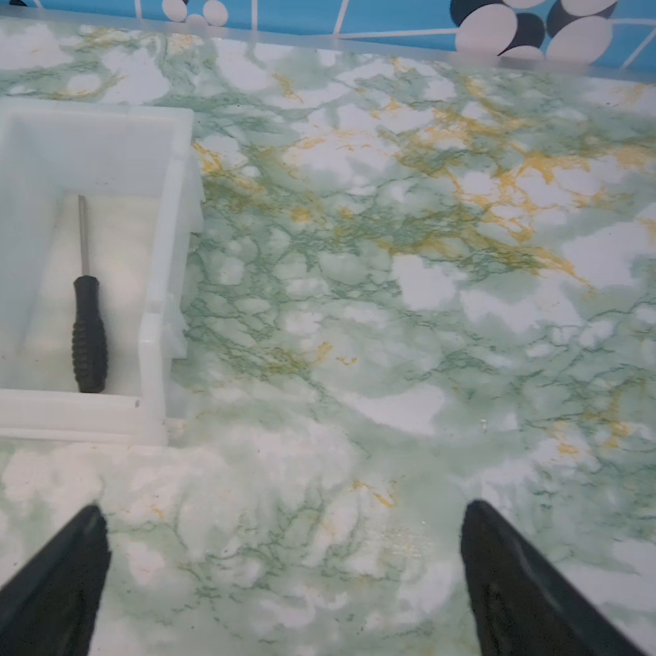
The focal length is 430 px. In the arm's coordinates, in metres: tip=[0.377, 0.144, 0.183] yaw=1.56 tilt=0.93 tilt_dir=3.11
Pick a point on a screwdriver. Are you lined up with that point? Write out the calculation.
Screwdriver: at (88, 321)
Where the gripper would land, going straight down: (257, 516)
Gap right in the picture ≈ -0.109 m
Gap up in the picture ≈ 0.104 m
Picture right, in the arm's axes = (cos(yaw), sin(yaw)) = (cos(1.56), sin(1.56)) = (0.011, 1.000)
Picture up, in the arm's axes = (-sin(yaw), cos(yaw)) = (-1.000, 0.011)
Move = gap right * picture right + gap up * picture up = -0.109 * (0.011, 1.000) + 0.104 * (-1.000, 0.011) = (-0.105, -0.108) m
New position = tip + move = (0.377, 0.144) + (-0.105, -0.108) = (0.272, 0.036) m
Distance to move = sqrt((-0.105)^2 + (-0.108)^2) = 0.151 m
Lined up (within 0.02 m)? 0.151 >= 0.02, so no
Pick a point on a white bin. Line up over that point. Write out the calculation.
White bin: at (61, 408)
Where the gripper would land, going straight down: (257, 516)
Gap right in the picture ≈ -0.106 m
Gap up in the picture ≈ 0.049 m
Picture right, in the arm's axes = (cos(yaw), sin(yaw)) = (cos(1.56), sin(1.56)) = (0.011, 1.000)
Picture up, in the arm's axes = (-sin(yaw), cos(yaw)) = (-1.000, 0.011)
Move = gap right * picture right + gap up * picture up = -0.106 * (0.011, 1.000) + 0.049 * (-1.000, 0.011) = (-0.050, -0.105) m
New position = tip + move = (0.377, 0.144) + (-0.050, -0.105) = (0.327, 0.039) m
Distance to move = sqrt((-0.050)^2 + (-0.105)^2) = 0.116 m
Lined up to begin with (within 0.02 m)? 0.116 >= 0.02, so no
